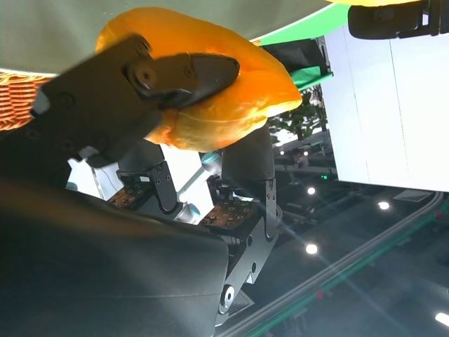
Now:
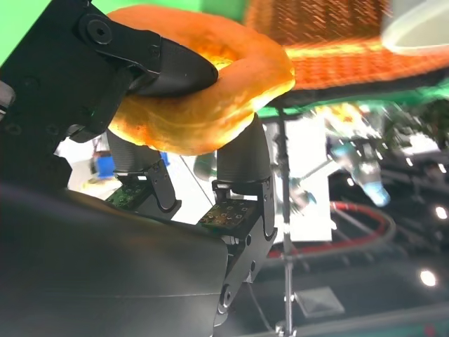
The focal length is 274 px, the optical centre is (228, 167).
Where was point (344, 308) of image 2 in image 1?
[254, 302]
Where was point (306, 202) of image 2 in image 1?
[189, 215]
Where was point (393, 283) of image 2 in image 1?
[288, 263]
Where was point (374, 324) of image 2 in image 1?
[280, 306]
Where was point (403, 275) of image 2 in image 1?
[295, 253]
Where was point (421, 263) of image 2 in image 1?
[306, 238]
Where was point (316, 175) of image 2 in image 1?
[194, 185]
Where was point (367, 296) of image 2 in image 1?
[270, 282]
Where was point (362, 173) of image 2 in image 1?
hidden
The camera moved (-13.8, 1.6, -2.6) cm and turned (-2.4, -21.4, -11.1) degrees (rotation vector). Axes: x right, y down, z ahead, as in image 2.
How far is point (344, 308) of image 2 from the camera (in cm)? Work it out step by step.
In image 1: (254, 302)
Lens distortion: small
With the camera's turn undone = (254, 302) rotated by (2.4, 21.4, 11.1) degrees = (335, 313)
Parallax in x = 335 - 344 = -9 px, too small to triangulate
Depth by eye ≈ 318.6 cm
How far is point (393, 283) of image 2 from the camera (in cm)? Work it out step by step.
In image 1: (288, 263)
Lens distortion: small
With the camera's turn undone = (288, 263) rotated by (2.4, 21.4, 11.1) degrees = (385, 286)
Parallax in x = 385 - 393 = -8 px, too small to triangulate
Depth by eye ≈ 344.2 cm
